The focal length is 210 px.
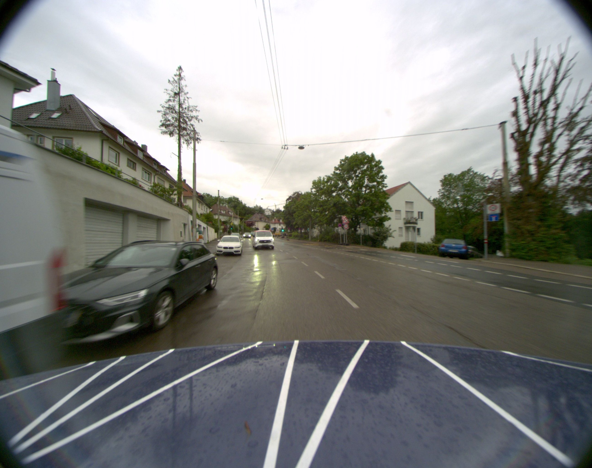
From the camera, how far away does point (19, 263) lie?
165 cm

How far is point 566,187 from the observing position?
12817mm

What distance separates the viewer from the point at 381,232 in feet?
84.8

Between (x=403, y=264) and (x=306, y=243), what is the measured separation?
20.9m

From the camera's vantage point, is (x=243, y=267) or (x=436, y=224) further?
(x=436, y=224)

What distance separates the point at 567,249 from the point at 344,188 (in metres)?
19.4

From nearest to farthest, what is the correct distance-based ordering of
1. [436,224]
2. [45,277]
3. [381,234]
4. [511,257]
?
1. [45,277]
2. [511,257]
3. [381,234]
4. [436,224]

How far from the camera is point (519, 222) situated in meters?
13.0

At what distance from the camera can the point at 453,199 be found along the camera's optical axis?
37.8m

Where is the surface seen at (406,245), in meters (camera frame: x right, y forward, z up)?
(14.02, 26.61, -1.23)

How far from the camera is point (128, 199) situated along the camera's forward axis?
9.29 metres

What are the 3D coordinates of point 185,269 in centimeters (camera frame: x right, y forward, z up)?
(-240, 446, -72)

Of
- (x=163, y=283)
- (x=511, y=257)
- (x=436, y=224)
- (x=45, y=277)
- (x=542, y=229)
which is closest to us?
(x=45, y=277)

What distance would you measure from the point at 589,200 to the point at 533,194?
3.61 meters

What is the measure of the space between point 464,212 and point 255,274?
42944mm

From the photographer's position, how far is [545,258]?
1116cm

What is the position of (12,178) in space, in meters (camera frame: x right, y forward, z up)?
(-2.24, 1.64, 0.45)

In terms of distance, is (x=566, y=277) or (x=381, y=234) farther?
(x=381, y=234)

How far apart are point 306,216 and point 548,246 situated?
98.3ft

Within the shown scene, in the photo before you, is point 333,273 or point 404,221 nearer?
point 333,273

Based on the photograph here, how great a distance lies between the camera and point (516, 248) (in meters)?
12.2

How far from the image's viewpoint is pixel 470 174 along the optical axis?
37.6 meters

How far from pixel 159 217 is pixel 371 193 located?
23622 mm
